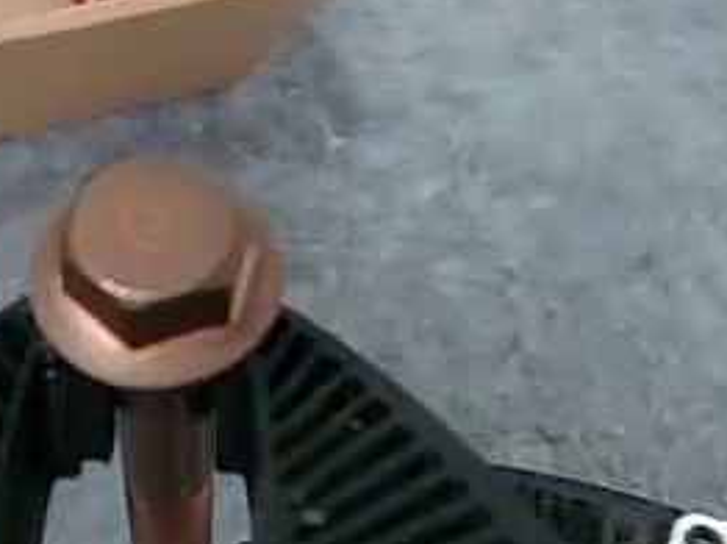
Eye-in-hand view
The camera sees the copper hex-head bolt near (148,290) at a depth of 0.111 m.
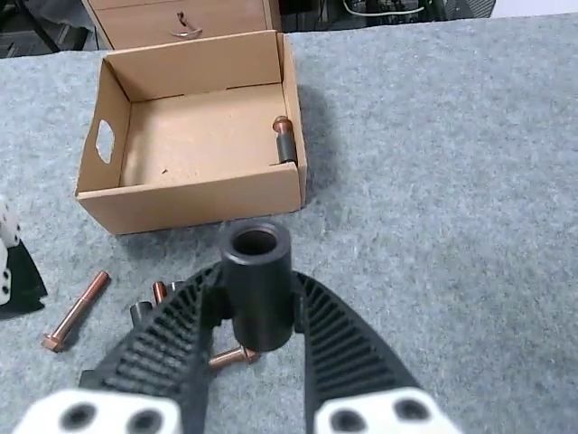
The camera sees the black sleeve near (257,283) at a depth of 0.114 m.
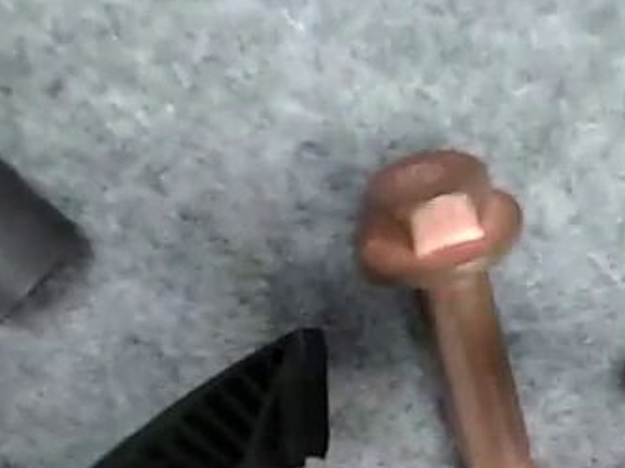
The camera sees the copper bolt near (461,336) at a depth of 0.106 m.
